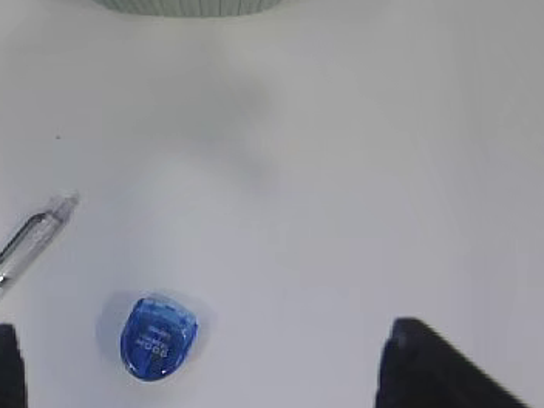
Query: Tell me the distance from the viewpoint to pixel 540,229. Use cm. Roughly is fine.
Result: 43 cm
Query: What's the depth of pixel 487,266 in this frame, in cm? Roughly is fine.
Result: 43 cm
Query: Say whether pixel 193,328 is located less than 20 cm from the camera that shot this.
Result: No
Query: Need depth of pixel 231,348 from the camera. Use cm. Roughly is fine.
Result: 42 cm
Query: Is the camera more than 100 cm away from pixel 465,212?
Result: No
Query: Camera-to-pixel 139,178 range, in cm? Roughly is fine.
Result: 43 cm
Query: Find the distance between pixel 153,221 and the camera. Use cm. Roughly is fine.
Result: 43 cm
